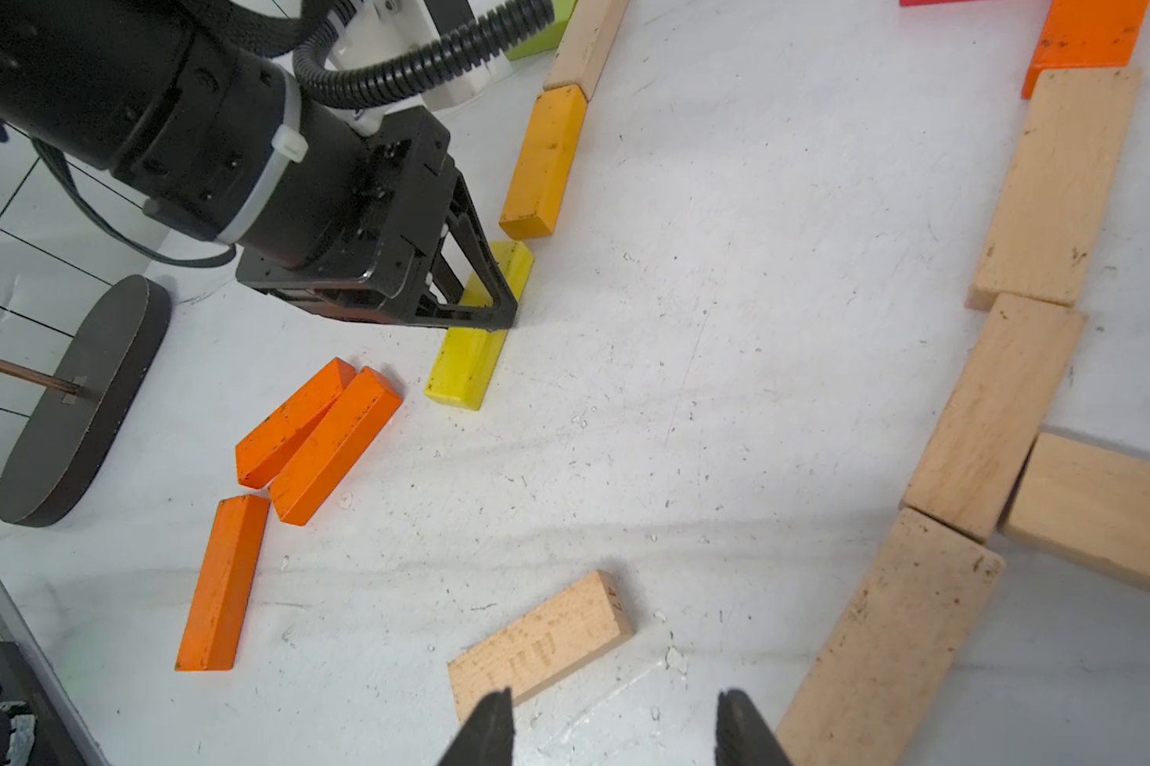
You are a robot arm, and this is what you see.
What gripper opening do I need for the loose wooden block? Use metres. Number only.
0.026
Compute the real length of the loose wooden block. Use metres. Number only.
0.077
